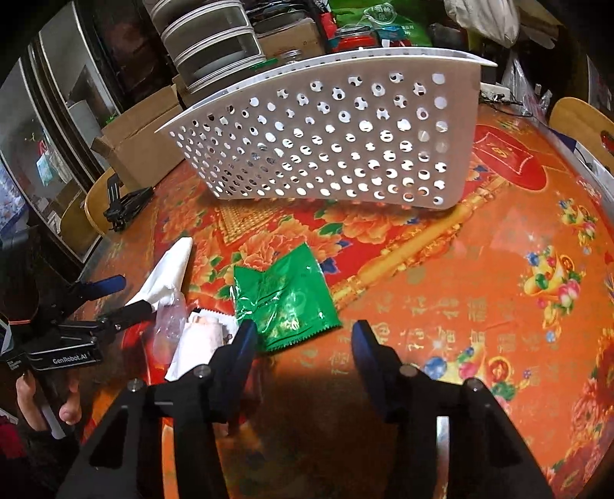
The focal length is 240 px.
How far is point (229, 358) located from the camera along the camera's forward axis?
9.0cm

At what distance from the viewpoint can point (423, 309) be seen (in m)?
0.13

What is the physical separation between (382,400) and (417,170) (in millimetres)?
137

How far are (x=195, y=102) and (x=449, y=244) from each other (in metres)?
0.69

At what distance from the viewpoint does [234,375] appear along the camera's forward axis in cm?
8.5

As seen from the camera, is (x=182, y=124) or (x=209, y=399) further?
(x=182, y=124)

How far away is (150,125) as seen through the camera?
38.2 centimetres

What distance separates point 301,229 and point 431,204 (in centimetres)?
11.1

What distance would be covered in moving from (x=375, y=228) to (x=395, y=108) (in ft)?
0.31

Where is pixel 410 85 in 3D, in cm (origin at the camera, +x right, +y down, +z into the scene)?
(5.5, -9.2, 8.8)

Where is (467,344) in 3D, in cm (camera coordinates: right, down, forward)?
(9.4, 4.7, 10.6)

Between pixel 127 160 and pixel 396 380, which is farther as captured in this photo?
pixel 127 160

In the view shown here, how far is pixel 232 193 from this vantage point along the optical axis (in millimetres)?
241

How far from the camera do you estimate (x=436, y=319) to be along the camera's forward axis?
123 mm

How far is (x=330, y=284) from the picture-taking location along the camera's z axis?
162 millimetres

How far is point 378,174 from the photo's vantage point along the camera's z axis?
15.1 cm

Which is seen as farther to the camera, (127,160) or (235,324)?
(127,160)

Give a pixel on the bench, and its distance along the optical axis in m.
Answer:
[479, 291], 0.121 m
